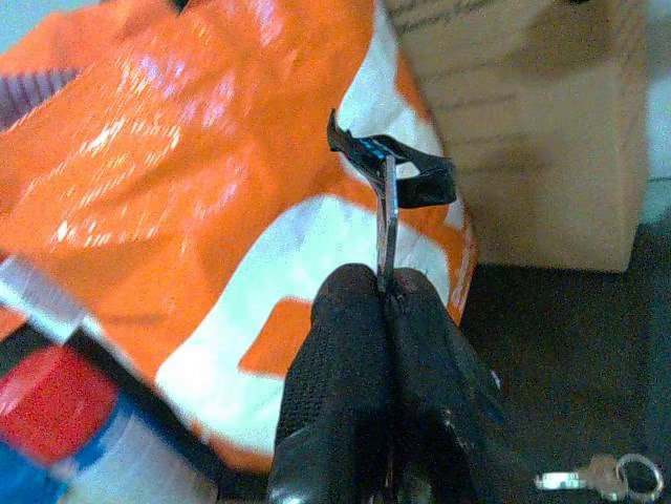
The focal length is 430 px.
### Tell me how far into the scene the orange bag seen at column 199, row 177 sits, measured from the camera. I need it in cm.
The camera is 20.5 cm from the orange bag seen at column 199, row 177.

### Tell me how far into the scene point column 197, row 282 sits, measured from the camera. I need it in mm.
Roughly 211 mm.

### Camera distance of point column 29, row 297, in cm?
Its depth is about 20.2 cm.

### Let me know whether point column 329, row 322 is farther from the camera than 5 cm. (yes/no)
yes

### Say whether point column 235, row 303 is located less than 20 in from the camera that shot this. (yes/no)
yes

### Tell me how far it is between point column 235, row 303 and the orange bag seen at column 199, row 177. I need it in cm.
Straight line: 6.6 cm.

